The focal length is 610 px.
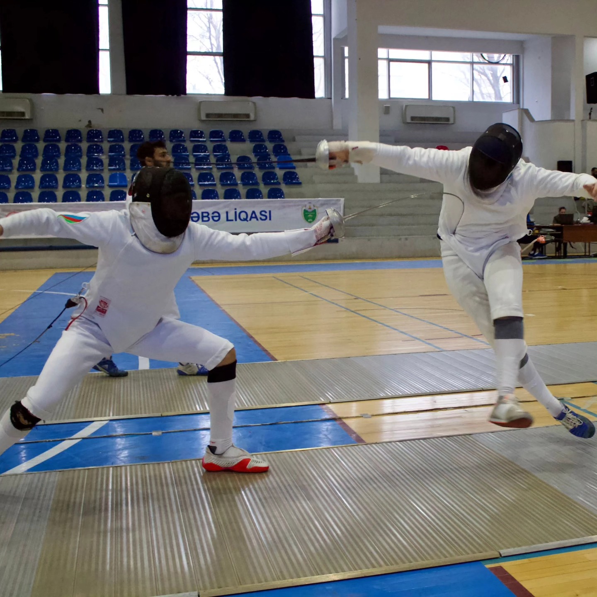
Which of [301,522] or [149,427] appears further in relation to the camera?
[149,427]

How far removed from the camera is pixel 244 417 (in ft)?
9.62

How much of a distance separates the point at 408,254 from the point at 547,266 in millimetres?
2652

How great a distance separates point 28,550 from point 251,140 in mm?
12986

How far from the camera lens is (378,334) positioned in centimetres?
472

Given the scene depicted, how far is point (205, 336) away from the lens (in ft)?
7.36

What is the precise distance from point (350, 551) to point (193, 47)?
14.6 metres

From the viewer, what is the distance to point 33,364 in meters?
3.85

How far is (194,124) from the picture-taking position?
1444cm

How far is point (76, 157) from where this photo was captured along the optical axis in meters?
12.5

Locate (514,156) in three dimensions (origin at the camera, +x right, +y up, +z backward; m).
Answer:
(0.82, 0.54, -2.31)

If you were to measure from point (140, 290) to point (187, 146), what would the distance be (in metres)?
11.9

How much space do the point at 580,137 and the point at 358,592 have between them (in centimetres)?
1496

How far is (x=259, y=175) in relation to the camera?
43.8ft

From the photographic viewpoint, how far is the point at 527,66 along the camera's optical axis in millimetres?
15422

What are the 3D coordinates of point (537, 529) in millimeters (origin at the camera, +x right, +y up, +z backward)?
(725, -700, -1851)

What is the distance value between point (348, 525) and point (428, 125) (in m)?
15.2

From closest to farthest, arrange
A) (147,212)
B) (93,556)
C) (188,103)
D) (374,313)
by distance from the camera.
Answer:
1. (93,556)
2. (147,212)
3. (374,313)
4. (188,103)

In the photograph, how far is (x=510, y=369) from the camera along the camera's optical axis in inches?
88.6

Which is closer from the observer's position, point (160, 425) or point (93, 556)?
point (93, 556)

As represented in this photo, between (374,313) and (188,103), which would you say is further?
(188,103)

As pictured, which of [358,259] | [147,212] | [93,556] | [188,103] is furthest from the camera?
[188,103]

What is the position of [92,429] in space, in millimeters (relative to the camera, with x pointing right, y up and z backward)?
(-926, -591, -2744)
